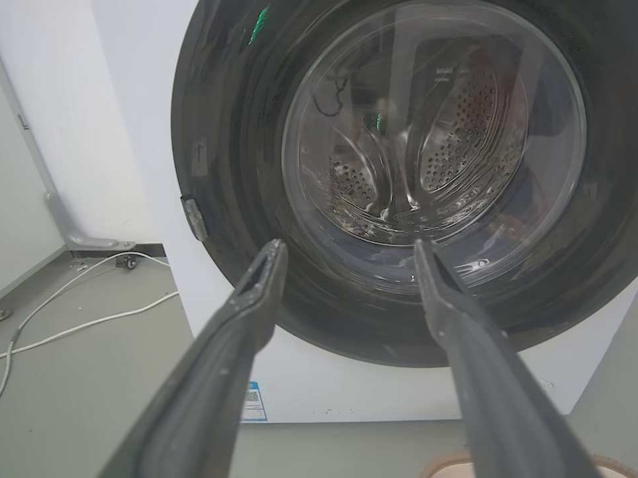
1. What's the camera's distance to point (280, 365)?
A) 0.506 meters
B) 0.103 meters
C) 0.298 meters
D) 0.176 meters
A
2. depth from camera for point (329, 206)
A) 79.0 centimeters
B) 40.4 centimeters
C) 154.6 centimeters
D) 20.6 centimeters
B
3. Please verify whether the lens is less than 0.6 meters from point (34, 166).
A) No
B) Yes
A
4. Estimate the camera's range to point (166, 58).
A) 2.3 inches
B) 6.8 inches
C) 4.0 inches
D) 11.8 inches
D
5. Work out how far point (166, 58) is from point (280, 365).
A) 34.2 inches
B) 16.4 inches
B
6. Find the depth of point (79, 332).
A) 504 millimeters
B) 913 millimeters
B
